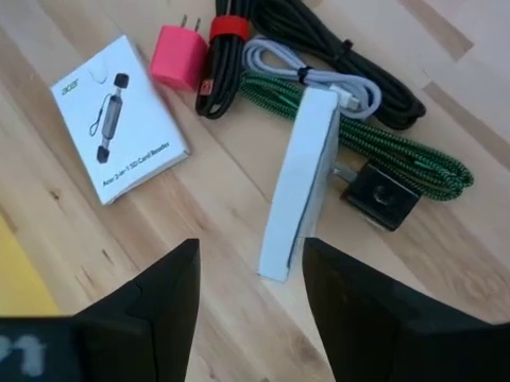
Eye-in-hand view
**how far in front of the tool tip is the white box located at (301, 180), along the approach**
46 millimeters

**I wonder which is closer to the gripper fingertips, the tiny black block or the pink plug.**
the tiny black block

**What's the left-right separation from the fingertips to the white box?**
right 24 millimeters

